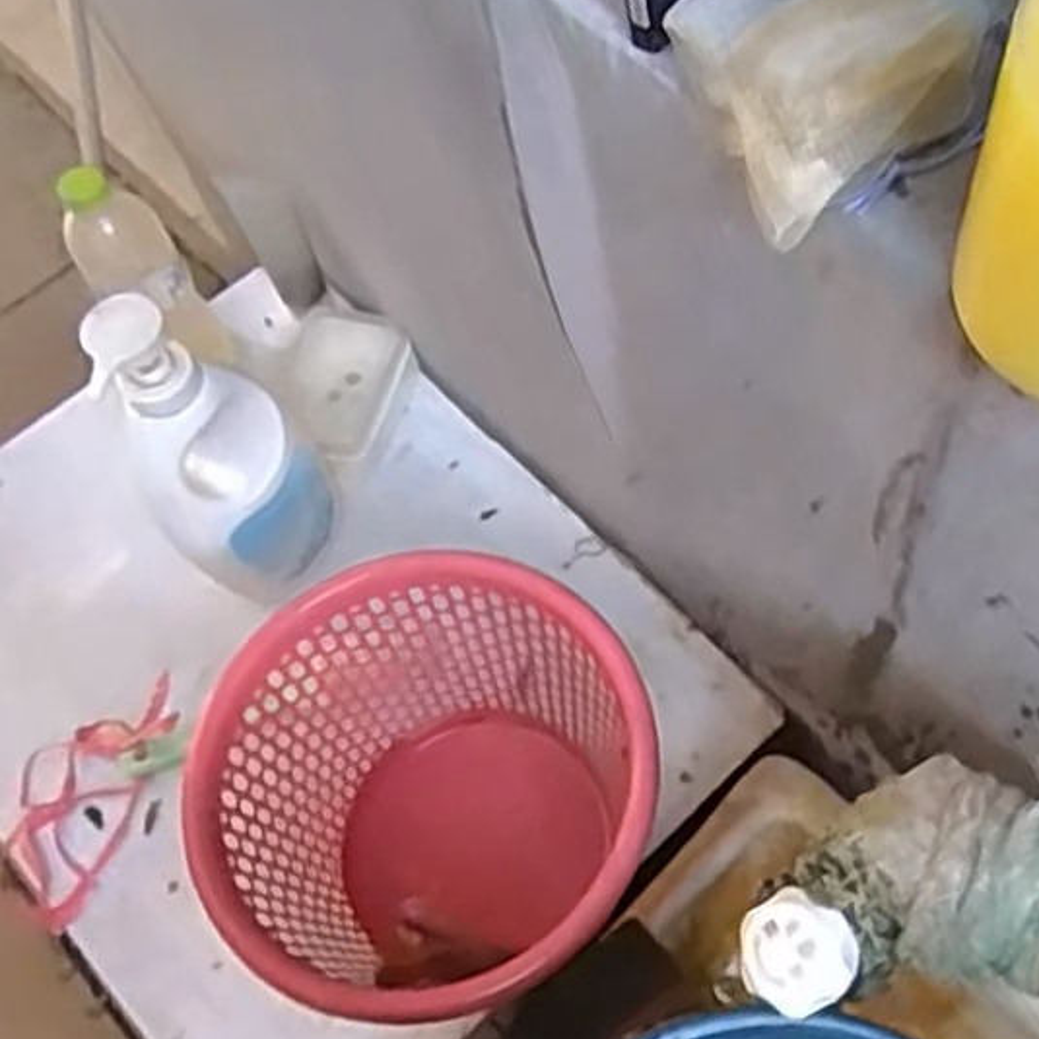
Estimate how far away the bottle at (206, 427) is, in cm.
79.0
